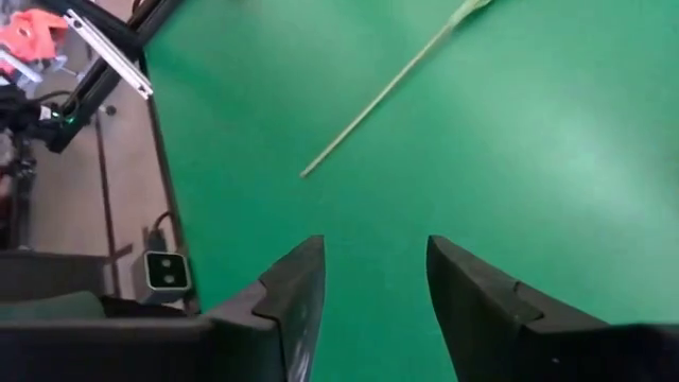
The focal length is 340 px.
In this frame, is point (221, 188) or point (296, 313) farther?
point (221, 188)

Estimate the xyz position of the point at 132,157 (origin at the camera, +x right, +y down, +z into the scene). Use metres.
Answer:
(-1.420, -0.243, 2.282)

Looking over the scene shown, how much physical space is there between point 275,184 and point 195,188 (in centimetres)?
12.6

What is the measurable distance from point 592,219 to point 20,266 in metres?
2.36

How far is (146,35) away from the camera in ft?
1.84

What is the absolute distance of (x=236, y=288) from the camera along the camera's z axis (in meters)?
0.34

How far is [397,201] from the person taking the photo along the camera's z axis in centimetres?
27.2

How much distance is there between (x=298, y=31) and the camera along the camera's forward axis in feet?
1.25

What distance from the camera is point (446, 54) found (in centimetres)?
28.0

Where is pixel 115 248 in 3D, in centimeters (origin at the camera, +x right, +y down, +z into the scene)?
(-142.8, 34.4, 212.2)

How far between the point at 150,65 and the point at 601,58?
23.37 inches

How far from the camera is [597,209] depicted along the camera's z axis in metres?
0.20

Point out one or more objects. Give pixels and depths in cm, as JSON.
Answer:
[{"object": "thin green stem", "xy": [383, 90], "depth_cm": 30.3}]

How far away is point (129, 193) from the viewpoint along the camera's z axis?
2.19 meters

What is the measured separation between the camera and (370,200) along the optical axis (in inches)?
11.18

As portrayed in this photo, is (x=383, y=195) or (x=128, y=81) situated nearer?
(x=383, y=195)

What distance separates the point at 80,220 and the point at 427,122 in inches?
116.04

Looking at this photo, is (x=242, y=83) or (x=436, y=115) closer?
(x=436, y=115)
